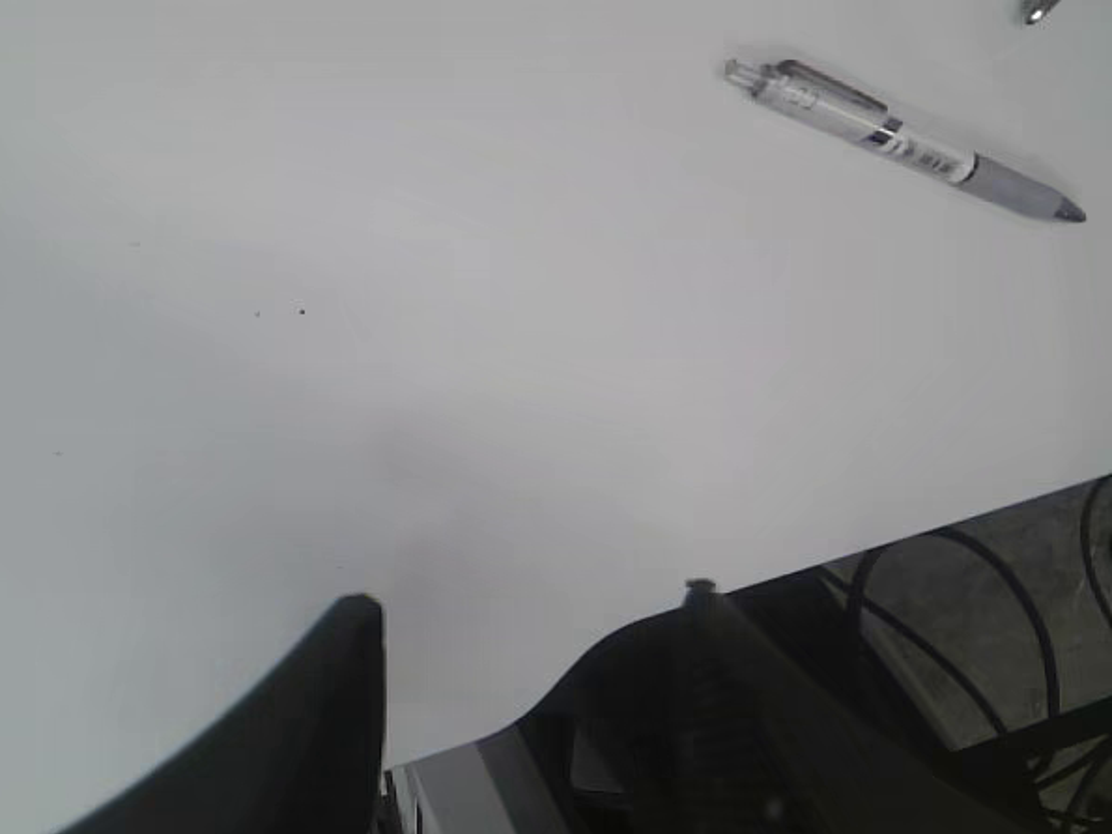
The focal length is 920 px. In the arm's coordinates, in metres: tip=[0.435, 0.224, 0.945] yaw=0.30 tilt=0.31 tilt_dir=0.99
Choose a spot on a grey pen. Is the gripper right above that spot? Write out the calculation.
Grey pen: pixel (789, 88)
Spot straight below the gripper: (391, 423)
Gap right in the picture ≈ 0.128 m
Gap up in the picture ≈ 0.105 m
Picture right, in the arm's axes = (cos(yaw), sin(yaw)) = (cos(0.30), sin(0.30)) = (0.955, 0.296)
Picture up, in the arm's axes = (-sin(yaw), cos(yaw)) = (-0.296, 0.955)
Move = gap right * picture right + gap up * picture up = 0.128 * (0.955, 0.296) + 0.105 * (-0.296, 0.955) = (0.091, 0.138) m
Target = tip + move = (0.435, 0.224) + (0.091, 0.138) = (0.526, 0.362) m
Distance to move = sqrt(0.091^2 + 0.138^2) = 0.165 m
Lined up (within 0.02 m)? 0.165 >= 0.02, so no
